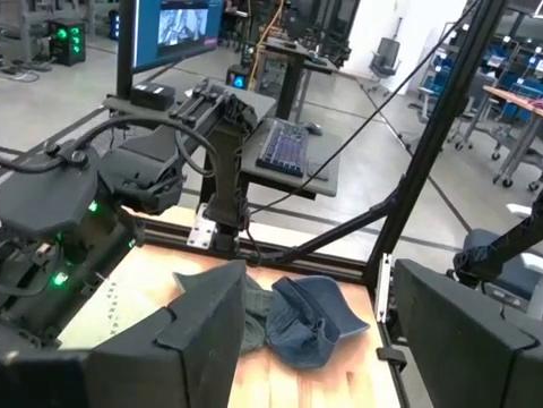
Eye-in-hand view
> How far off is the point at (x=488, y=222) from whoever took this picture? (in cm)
Approximately 367.3 cm.
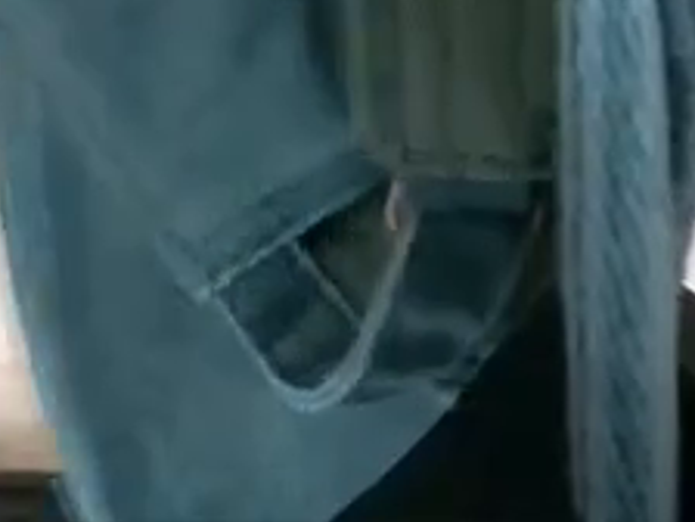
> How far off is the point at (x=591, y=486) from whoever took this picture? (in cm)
Approximately 6.4 cm.
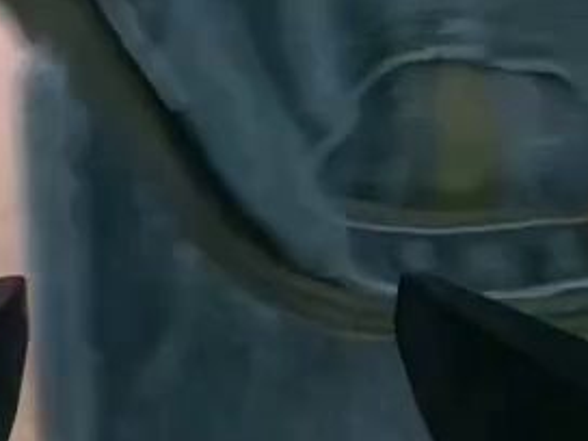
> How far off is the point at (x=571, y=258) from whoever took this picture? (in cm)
Approximately 16.5 cm.
